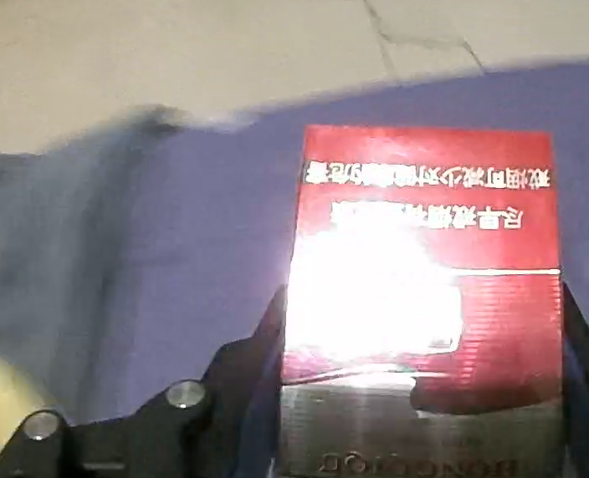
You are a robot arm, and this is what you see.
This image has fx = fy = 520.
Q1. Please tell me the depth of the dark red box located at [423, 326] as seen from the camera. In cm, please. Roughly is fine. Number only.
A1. 10

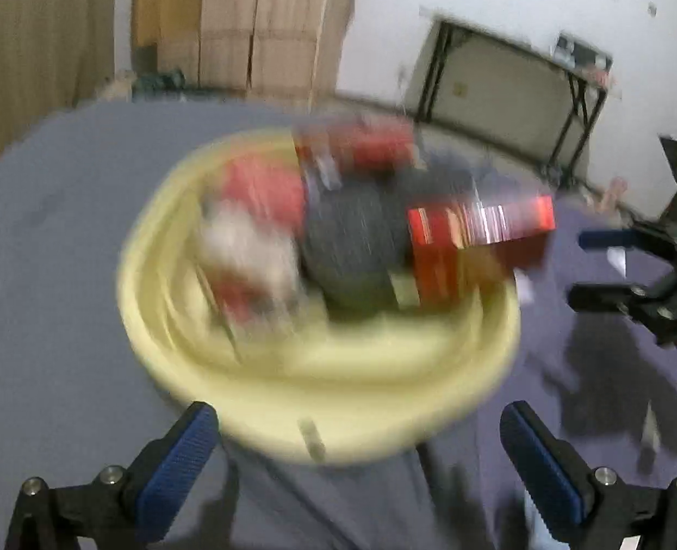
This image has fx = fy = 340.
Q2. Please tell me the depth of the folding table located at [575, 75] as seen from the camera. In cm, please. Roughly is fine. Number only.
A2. 131

